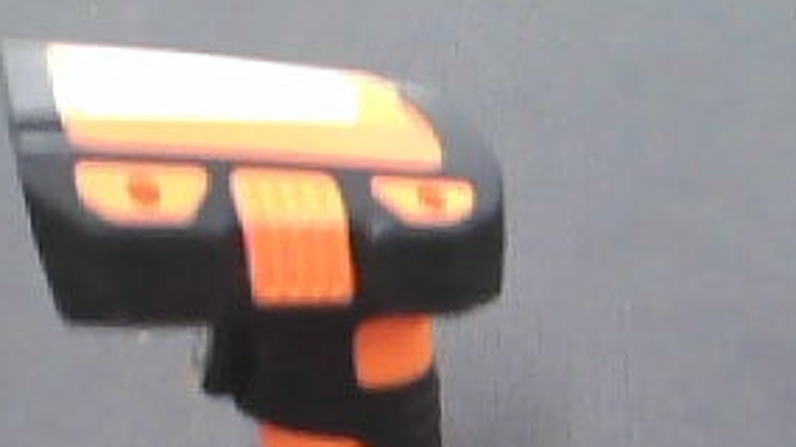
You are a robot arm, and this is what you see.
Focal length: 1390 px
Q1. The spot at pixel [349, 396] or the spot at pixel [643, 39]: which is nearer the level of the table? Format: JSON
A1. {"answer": "spot at pixel [643, 39]"}

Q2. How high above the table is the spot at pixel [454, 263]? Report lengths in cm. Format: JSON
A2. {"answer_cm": 14.6}

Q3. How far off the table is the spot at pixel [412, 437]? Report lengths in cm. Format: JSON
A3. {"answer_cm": 9.0}

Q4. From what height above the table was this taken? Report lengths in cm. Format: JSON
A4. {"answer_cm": 30.5}

